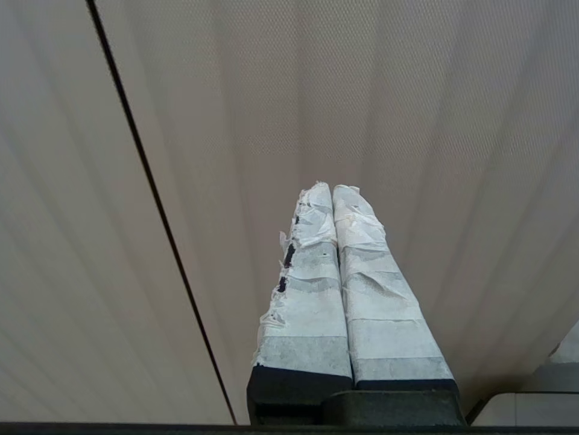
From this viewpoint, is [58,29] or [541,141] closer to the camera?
[58,29]

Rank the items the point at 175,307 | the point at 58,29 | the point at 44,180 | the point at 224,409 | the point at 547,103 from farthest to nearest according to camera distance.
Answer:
the point at 224,409
the point at 175,307
the point at 44,180
the point at 547,103
the point at 58,29

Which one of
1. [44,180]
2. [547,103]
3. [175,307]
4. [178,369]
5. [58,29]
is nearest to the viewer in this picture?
[58,29]

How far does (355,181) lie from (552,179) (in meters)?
0.143

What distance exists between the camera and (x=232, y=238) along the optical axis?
0.319 metres

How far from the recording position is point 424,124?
0.248 m

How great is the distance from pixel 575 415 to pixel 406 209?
0.413m

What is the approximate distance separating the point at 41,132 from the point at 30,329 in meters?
0.270

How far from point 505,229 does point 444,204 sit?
0.063 meters

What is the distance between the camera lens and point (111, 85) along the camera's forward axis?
23.1 centimetres

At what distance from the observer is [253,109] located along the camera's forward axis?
9.47 inches

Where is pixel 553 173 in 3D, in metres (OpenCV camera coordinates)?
(0.189, -0.032, 0.274)

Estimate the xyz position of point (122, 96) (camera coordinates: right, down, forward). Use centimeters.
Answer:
(-9.9, -7.2, 23.6)

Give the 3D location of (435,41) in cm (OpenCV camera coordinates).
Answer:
(8.0, -9.6, 21.3)

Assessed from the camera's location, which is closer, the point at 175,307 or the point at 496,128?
the point at 496,128

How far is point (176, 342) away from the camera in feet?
1.456

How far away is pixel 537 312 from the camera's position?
0.393 metres

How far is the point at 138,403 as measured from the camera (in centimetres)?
57.2

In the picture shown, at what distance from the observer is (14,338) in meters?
0.436

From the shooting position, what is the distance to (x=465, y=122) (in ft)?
0.811

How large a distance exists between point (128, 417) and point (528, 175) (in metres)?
0.643

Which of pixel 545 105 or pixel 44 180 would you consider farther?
pixel 44 180

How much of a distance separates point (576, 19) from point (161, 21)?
0.220 metres
